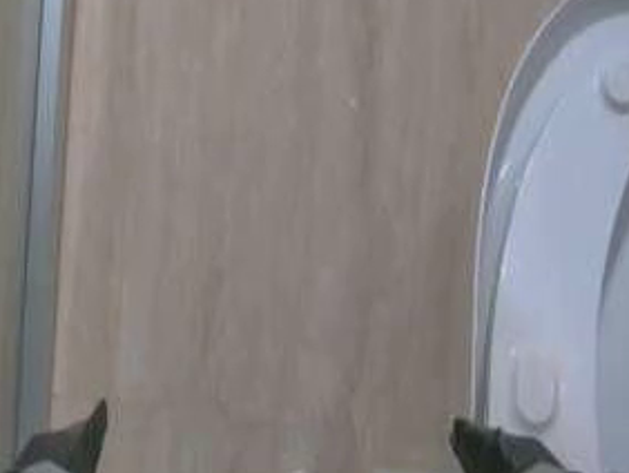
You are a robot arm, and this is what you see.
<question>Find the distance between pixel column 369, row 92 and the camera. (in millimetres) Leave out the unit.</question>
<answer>871</answer>
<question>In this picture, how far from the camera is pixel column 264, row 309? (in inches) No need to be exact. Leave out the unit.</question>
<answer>33</answer>
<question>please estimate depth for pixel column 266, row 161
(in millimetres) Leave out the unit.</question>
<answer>852</answer>
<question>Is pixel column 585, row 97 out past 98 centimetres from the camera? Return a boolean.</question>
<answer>False</answer>
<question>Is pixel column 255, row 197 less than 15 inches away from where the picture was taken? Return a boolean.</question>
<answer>False</answer>
